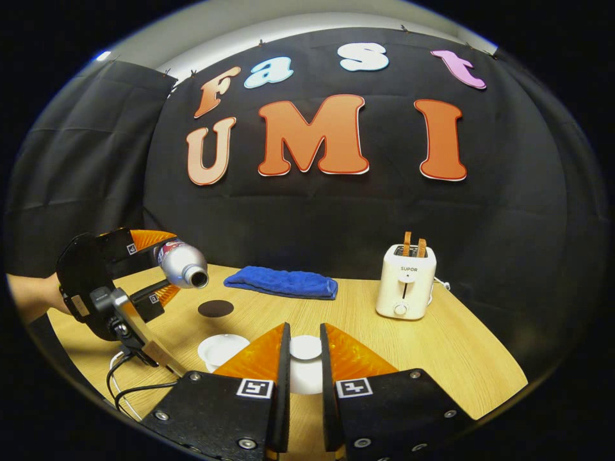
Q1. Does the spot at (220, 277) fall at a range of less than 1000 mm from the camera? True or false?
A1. true

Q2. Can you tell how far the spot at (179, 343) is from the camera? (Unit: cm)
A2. About 27.8 cm.

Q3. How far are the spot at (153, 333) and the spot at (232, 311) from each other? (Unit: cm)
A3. Straight line: 21.1 cm.

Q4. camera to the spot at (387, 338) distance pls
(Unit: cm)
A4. It's 32.1 cm away.

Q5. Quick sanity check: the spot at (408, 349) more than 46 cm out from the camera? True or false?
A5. false

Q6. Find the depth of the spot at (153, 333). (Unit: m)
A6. I'd say 0.286 m.

